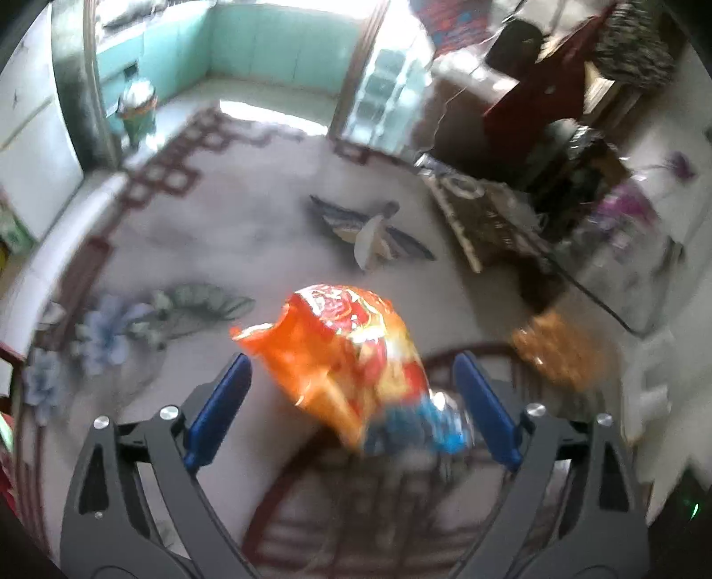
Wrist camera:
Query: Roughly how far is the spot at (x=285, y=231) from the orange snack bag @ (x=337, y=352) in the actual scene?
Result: About 12.3 centimetres.
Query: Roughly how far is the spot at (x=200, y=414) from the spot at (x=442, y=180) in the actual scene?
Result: About 30.5 centimetres.
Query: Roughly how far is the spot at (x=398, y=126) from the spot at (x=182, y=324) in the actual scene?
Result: About 82.9 centimetres.
